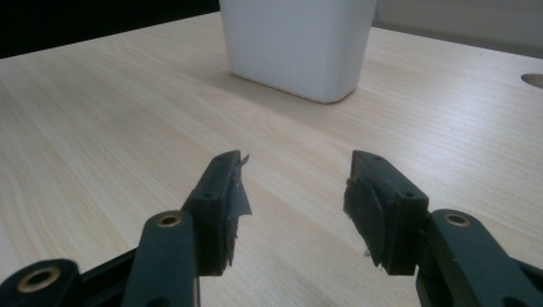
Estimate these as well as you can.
**Question:** Depth of pixel 209,56 from the viewer? Use centimetres. Return JSON.
**Answer:** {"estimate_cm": 36.9}

**Question:** Along the viewing direction, how far away is pixel 380,101? Use centimetres. Return JSON.
**Answer:** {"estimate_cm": 27.5}

**Question:** Between pixel 524,46 and pixel 296,24, which is nearer the lens? Return JSON.
**Answer:** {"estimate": "pixel 296,24"}

**Question:** is pixel 297,22 more distant from the lens than pixel 452,19
Return JSON.
**Answer:** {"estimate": false}

**Question:** how far is it pixel 524,46 to pixel 209,56
Use centimetres. Return JSON.
**Answer:** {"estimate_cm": 154.6}

